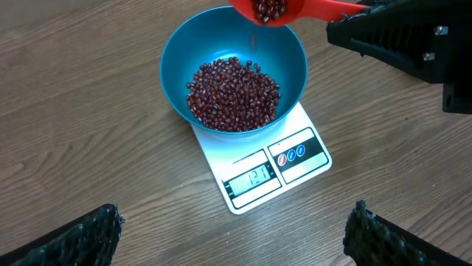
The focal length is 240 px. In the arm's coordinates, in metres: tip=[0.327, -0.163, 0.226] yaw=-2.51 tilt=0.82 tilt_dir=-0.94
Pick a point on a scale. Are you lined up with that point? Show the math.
Scale: pixel (262, 162)
Going straight down, the gripper lands at: (235, 222)
Error right in the picture ≈ 0.036 m
Error up in the picture ≈ 0.076 m
Picture right, in the arm's axes = (cos(yaw), sin(yaw)) = (cos(-2.51), sin(-2.51)) = (-0.807, -0.590)
Picture up, in the arm's axes = (-sin(yaw), cos(yaw)) = (0.590, -0.807)
Move = error right × picture right + error up × picture up = 0.036 × (-0.807, -0.590) + 0.076 × (0.590, -0.807) = (0.016, -0.083) m
Target = tip + move = (0.327, -0.163) + (0.016, -0.083) = (0.343, -0.246) m
Length of the move = √(0.016² + (-0.083)²) = 0.085 m
Lined up (within 0.02 m)? 0.085 ≥ 0.02, so no
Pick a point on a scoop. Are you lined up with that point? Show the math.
Scoop: pixel (327, 10)
Going straight down, the gripper lands at: (235, 222)
Error right in the picture ≈ 0.060 m
Error up in the picture ≈ 0.132 m
Picture right, in the arm's axes = (cos(yaw), sin(yaw)) = (cos(-2.51), sin(-2.51)) = (-0.807, -0.590)
Picture up, in the arm's axes = (-sin(yaw), cos(yaw)) = (0.590, -0.807)
Move = error right × picture right + error up × picture up = 0.060 × (-0.807, -0.590) + 0.132 × (0.590, -0.807) = (0.029, -0.142) m
Target = tip + move = (0.327, -0.163) + (0.029, -0.142) = (0.356, -0.305) m
Length of the move = √(0.029² + (-0.142)²) = 0.145 m
Lined up (within 0.02 m)? 0.145 ≥ 0.02, so no
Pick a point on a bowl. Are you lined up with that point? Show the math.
Bowl: pixel (217, 35)
Going straight down, the gripper lands at: (235, 222)
Error right in the picture ≈ -0.028 m
Error up in the picture ≈ 0.238 m
Picture right, in the arm's axes = (cos(yaw), sin(yaw)) = (cos(-2.51), sin(-2.51)) = (-0.807, -0.590)
Picture up, in the arm's axes = (-sin(yaw), cos(yaw)) = (0.590, -0.807)
Move = error right × picture right + error up × picture up = -0.028 × (-0.807, -0.590) + 0.238 × (0.590, -0.807) = (0.163, -0.176) m
Target = tip + move = (0.327, -0.163) + (0.163, -0.176) = (0.490, -0.339) m
Length of the move = √(0.163² + (-0.176)²) = 0.240 m
Lined up (within 0.02 m)? 0.240 ≥ 0.02, so no
